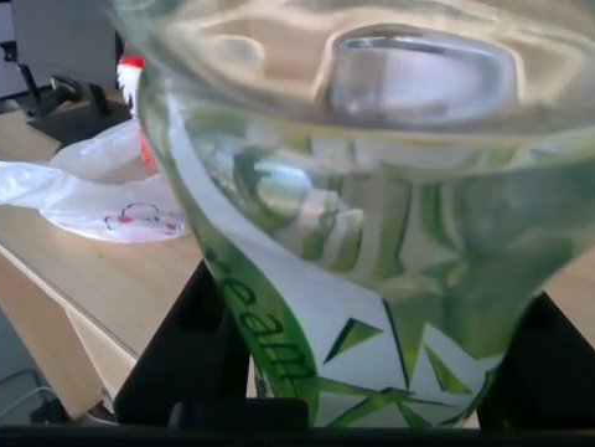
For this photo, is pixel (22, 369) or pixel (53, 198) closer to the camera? Pixel (53, 198)
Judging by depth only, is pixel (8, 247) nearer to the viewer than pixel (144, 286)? No
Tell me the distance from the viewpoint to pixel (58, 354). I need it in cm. Approximately 102.7 cm
